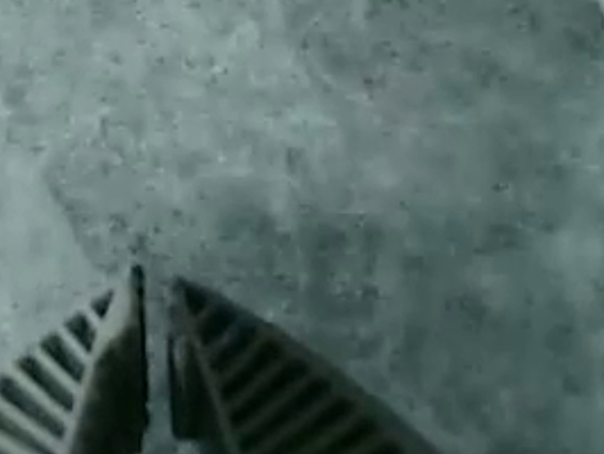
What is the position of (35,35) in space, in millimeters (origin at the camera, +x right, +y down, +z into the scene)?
(-40, -29, 152)

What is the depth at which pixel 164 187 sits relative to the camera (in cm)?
14.8

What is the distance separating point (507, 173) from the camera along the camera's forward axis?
14.7 centimetres

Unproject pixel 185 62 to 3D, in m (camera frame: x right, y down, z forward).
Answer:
(-0.017, -0.024, 0.151)

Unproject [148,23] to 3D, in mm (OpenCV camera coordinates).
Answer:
(-23, -30, 152)

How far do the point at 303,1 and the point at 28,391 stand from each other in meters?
0.07

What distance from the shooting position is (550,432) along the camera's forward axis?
0.14 meters

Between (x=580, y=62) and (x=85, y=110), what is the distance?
0.238 ft

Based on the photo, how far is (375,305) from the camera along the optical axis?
144mm

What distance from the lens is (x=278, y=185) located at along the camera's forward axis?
5.80 inches

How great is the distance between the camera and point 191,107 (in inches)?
5.89

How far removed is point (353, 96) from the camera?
149 millimetres

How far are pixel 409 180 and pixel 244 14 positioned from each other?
35mm

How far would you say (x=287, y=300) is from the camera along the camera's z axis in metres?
0.14

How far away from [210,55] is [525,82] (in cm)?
4.6

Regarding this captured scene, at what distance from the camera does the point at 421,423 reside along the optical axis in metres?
0.14

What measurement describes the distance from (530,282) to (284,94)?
0.144 feet

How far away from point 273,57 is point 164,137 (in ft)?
0.07
